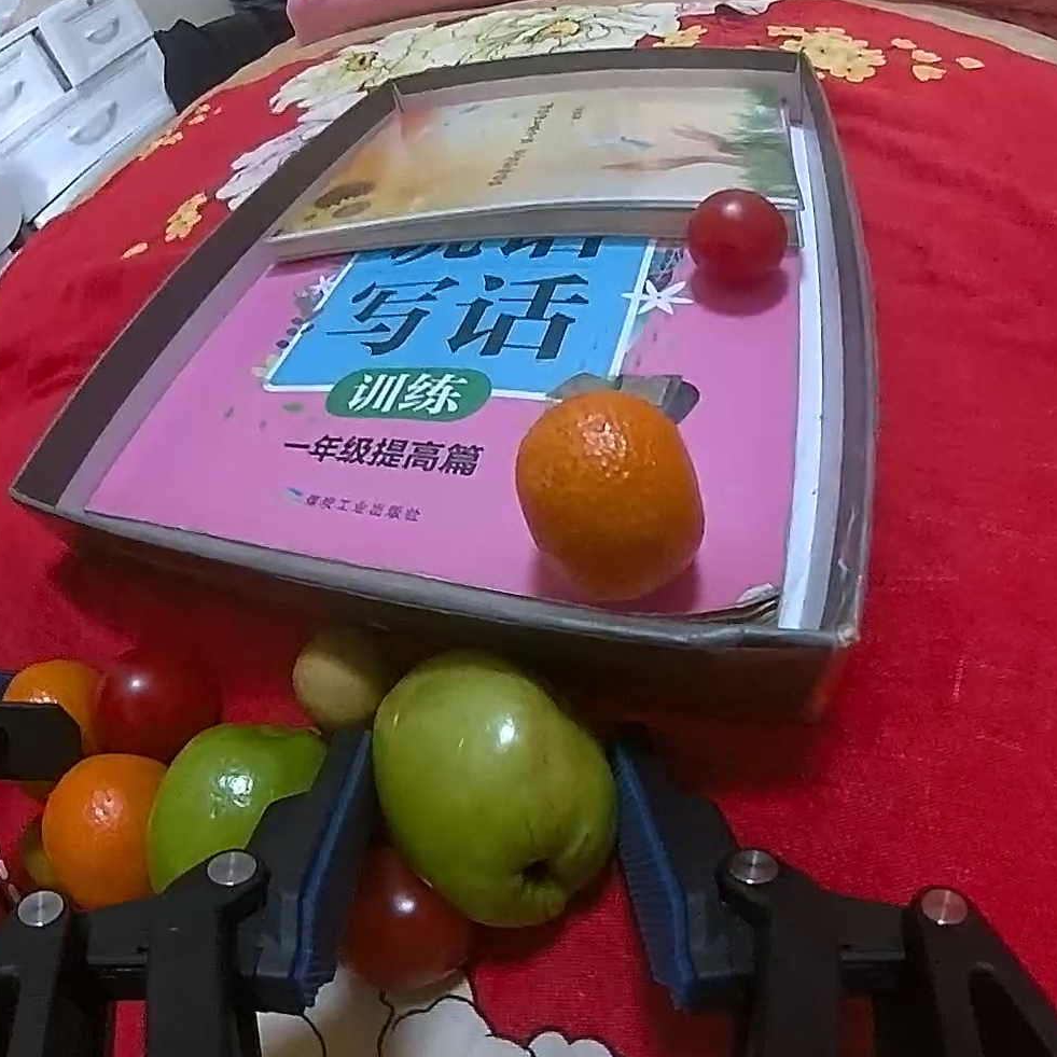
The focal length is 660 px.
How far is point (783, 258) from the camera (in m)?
0.17
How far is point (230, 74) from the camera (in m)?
1.18
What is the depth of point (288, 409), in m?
0.19
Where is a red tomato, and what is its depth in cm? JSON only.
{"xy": [157, 698], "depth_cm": 14.0}
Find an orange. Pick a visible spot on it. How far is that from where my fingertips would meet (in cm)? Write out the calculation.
Where the fingertips would meet: pixel (500, 751), depth ~ 12.9 cm
Orange: pixel (607, 484), depth ~ 10.5 cm
Ahead = object depth - fingertip depth = 10.5 - 12.9 = -2.4 cm
Right of the fingertips ~ 1.7 cm
Down from the fingertips ~ -5.0 cm
Distance = sqrt(ahead**2 + right**2 + down**2) = sqrt((-2.4)**2 + 1.7**2 + (-5.0)**2) = 5.8 cm
